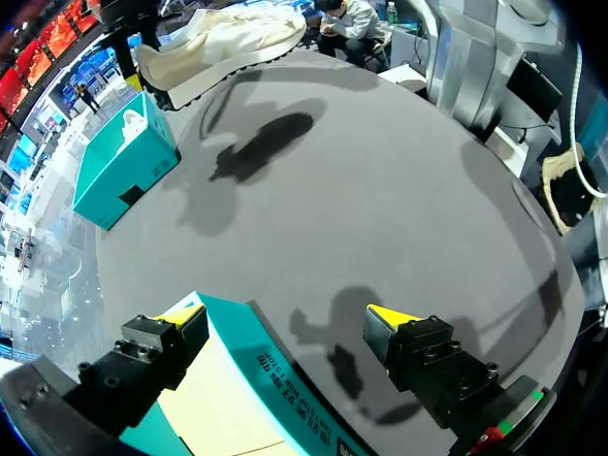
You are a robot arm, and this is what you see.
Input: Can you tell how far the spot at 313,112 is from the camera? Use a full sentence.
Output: The spot at 313,112 is at a depth of 18.3 inches.
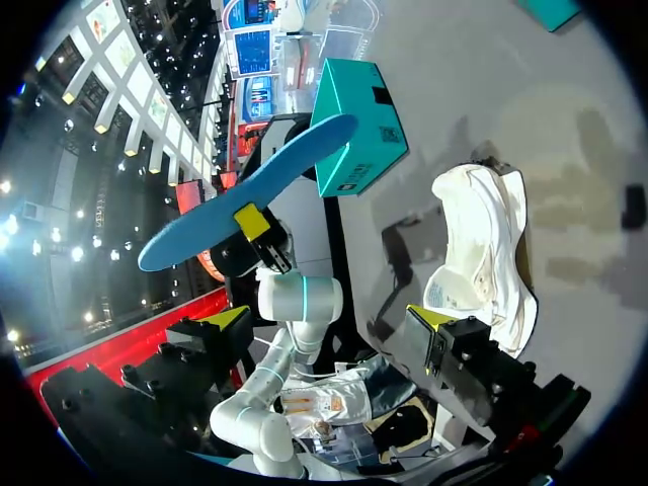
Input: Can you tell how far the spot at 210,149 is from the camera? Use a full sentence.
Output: The spot at 210,149 is at a depth of 251.9 inches.
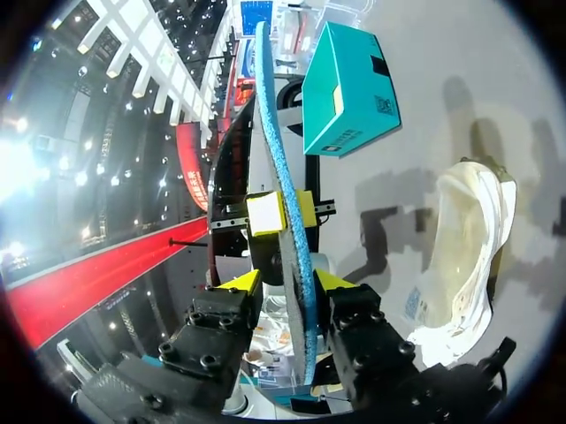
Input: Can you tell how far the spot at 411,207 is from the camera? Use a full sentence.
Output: The spot at 411,207 is at a depth of 12.1 inches.
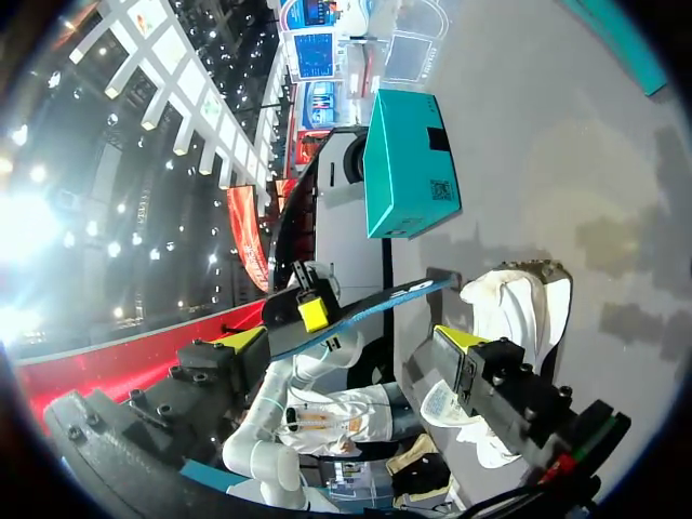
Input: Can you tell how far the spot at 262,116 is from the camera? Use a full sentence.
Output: The spot at 262,116 is at a depth of 254.7 inches.
